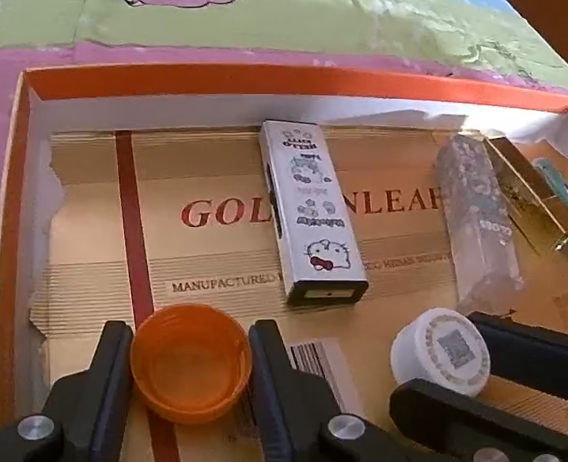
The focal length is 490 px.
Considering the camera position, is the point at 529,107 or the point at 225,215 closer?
the point at 225,215

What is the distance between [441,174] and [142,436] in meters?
0.158

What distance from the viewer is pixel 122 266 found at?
14.2 cm

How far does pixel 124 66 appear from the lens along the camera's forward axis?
0.518 ft

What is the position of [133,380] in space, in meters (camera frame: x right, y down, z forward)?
(-0.034, 0.035, 0.105)

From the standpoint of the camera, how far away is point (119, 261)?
144 millimetres

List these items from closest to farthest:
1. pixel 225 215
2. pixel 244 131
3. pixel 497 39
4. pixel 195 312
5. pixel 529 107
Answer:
pixel 195 312
pixel 225 215
pixel 244 131
pixel 529 107
pixel 497 39

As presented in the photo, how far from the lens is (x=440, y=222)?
19.1 centimetres

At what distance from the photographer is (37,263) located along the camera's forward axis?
0.439ft

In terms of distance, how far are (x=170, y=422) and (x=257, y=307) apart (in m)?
0.045

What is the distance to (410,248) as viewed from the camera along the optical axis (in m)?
0.178

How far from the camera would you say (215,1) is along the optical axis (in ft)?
0.896

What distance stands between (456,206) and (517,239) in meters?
0.040

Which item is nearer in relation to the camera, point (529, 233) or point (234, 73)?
point (234, 73)

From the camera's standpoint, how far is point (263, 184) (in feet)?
0.588

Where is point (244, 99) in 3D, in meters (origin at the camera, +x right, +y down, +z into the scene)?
(-0.015, -0.051, 0.185)

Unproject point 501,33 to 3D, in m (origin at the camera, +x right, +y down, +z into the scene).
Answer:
(0.199, -0.168, 0.375)

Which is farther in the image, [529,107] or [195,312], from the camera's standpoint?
[529,107]

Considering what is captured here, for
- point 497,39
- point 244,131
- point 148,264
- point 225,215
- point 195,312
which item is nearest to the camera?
point 195,312

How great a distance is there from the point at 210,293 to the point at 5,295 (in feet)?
0.199

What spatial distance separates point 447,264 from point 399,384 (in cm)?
5.9

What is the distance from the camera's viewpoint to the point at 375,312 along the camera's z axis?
0.505 feet

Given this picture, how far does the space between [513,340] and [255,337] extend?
3.12 inches
